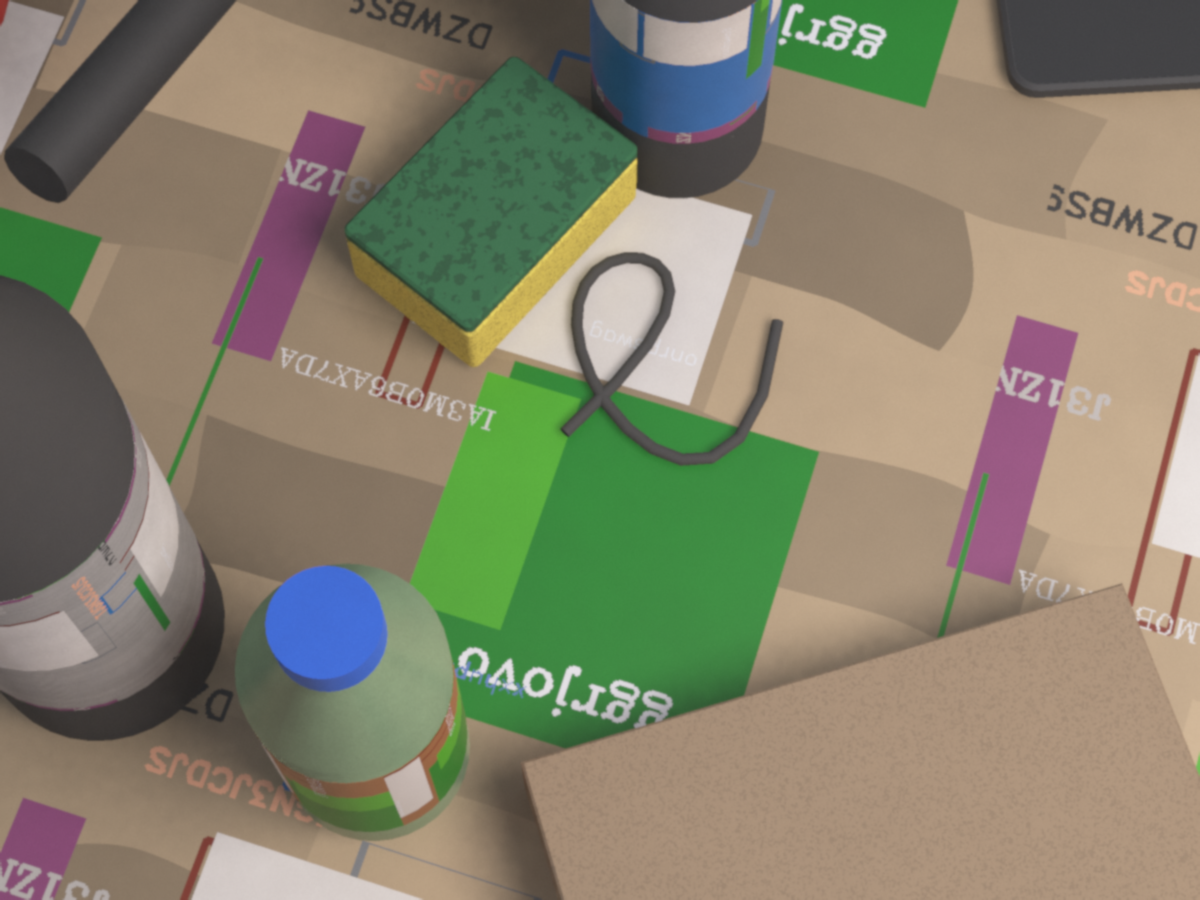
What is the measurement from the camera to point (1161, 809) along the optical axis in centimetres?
67.4

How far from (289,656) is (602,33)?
0.24 meters

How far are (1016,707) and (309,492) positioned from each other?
0.24m

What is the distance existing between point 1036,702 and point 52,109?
1.108 ft

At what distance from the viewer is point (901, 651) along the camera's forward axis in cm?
69.0

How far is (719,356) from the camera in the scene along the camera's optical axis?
30.02 inches

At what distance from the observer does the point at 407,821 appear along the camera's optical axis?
69.0cm

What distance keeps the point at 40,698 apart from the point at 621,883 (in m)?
0.18

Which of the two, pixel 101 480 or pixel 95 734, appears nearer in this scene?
pixel 101 480

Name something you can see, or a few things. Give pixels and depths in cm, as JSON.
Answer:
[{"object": "sponge", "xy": [493, 210], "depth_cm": 74.2}]

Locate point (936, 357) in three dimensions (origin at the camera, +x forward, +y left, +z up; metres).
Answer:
(0.762, -0.112, 0.031)

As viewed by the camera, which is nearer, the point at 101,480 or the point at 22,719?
the point at 101,480

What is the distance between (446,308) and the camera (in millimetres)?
729

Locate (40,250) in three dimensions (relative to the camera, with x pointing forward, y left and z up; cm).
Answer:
(77.7, 19.0, 6.8)

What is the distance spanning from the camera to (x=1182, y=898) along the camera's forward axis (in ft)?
2.18

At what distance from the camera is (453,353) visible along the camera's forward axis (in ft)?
2.50

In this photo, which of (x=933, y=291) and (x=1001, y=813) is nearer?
(x=1001, y=813)

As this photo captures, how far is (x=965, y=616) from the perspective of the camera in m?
0.73
